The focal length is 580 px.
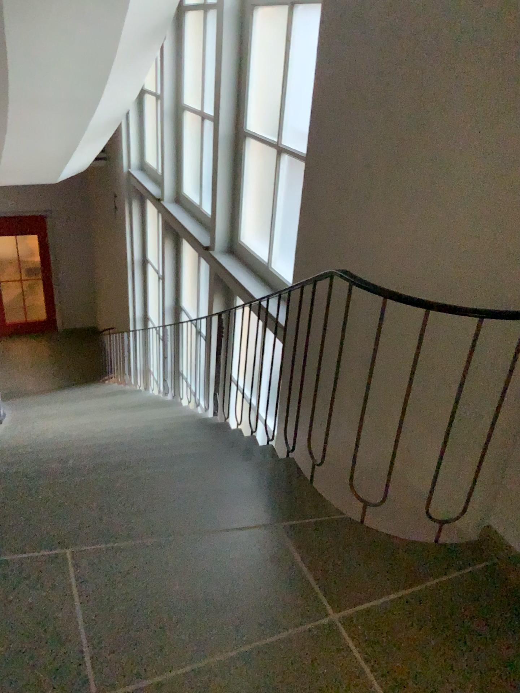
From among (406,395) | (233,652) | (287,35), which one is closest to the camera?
(233,652)

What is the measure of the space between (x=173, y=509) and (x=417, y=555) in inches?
35.2

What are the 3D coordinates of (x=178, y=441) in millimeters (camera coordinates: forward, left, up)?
(3082, 427, -545)

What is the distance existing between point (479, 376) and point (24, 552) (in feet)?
5.48

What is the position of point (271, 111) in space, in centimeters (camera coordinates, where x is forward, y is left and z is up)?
(438, -9, 172)

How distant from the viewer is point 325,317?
2350 mm

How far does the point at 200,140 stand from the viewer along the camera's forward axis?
15.7 ft

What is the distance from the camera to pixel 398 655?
1.69 metres

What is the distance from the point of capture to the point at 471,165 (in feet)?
6.51

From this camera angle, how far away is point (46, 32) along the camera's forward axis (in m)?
4.01

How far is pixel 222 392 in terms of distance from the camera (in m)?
3.97

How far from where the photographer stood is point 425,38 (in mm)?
2123

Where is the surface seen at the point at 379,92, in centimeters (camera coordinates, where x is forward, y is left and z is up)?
(243, -50, 104)

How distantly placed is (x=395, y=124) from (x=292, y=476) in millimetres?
1506

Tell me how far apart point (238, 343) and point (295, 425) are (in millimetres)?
1180

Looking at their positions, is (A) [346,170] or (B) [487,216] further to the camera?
(A) [346,170]

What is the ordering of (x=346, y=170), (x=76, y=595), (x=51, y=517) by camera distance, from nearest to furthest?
(x=76, y=595) < (x=51, y=517) < (x=346, y=170)

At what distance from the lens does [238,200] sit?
4.72 metres

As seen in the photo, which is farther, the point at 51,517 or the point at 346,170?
the point at 346,170

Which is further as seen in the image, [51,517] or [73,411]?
[73,411]

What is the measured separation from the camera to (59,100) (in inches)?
194

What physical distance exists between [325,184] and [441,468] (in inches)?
59.7

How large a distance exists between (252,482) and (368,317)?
94cm
